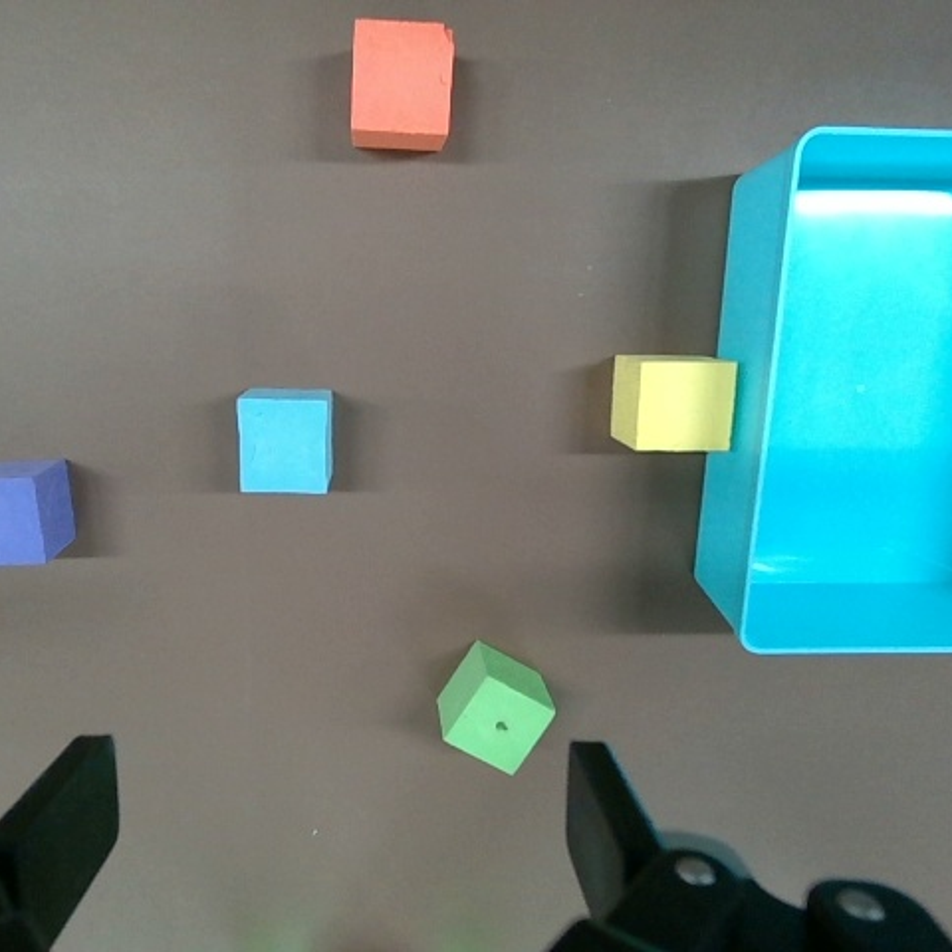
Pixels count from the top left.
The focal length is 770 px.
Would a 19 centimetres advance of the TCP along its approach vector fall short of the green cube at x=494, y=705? Yes.
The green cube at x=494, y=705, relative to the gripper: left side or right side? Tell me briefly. Right for the green cube at x=494, y=705.
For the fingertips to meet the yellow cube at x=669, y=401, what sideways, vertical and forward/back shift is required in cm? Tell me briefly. Looks like 19.1 centimetres right, 7.1 centimetres up and 34.8 centimetres forward.
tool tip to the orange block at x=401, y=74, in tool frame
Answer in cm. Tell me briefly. You'd move 1.5 centimetres right, 26.5 centimetres up and 32.3 centimetres forward.
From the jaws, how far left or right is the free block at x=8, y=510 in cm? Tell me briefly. About 24.6 centimetres left, I think.
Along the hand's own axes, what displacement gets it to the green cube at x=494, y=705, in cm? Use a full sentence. Move the gripper 8.2 centimetres right, 14.6 centimetres down and 37.0 centimetres forward.
